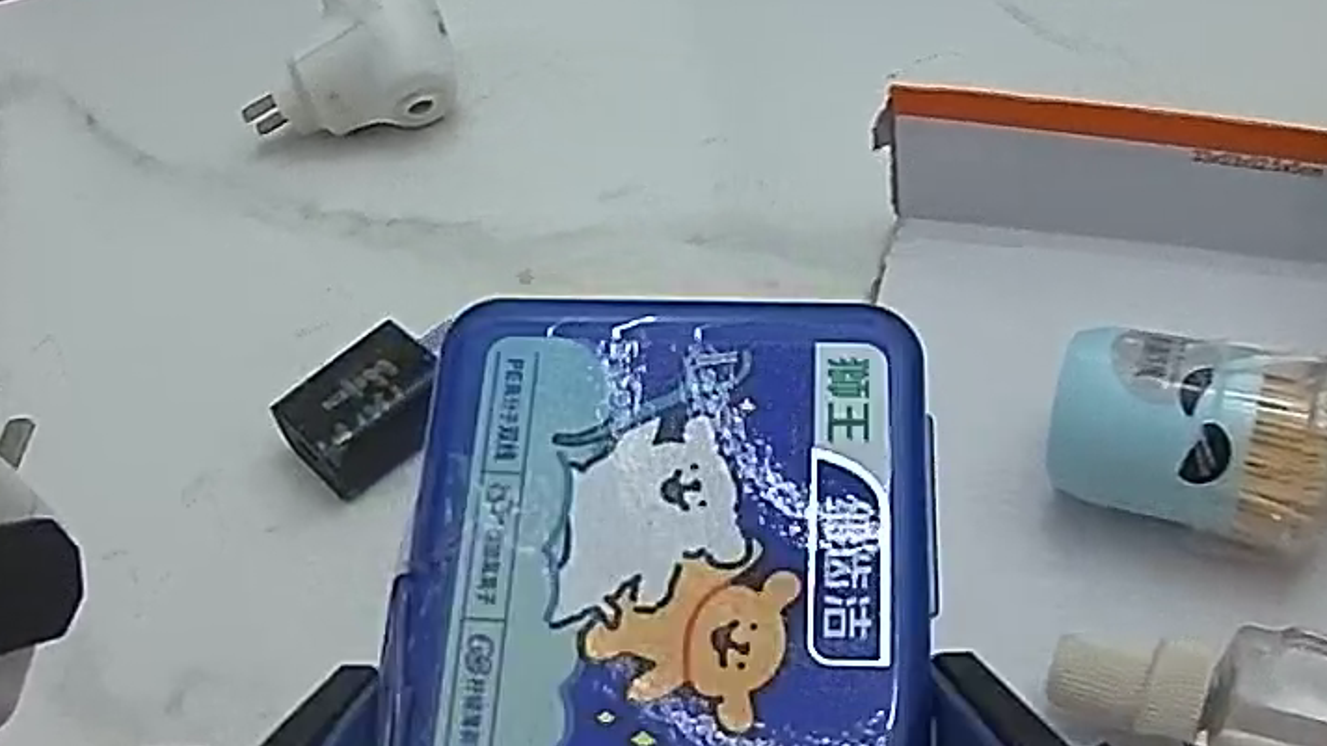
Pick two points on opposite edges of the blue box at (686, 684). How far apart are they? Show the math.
True size ≈ 5.2 cm
Endpoints: (384, 682), (926, 687)
Size in the image = √((926 - 384)² + (687 - 682)²) = 542 px
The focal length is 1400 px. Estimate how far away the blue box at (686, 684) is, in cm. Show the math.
Distance from the camera = focal length × true size / size in the image = 1400 × 5.2 / 542 = 13.4 cm
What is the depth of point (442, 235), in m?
0.47
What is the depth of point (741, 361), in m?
0.15
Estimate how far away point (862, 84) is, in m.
0.49
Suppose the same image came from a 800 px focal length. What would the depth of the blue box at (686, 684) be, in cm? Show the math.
Distance from the camera = focal length × true size / size in the image = 800 × 5.2 / 542 = 7.7 cm
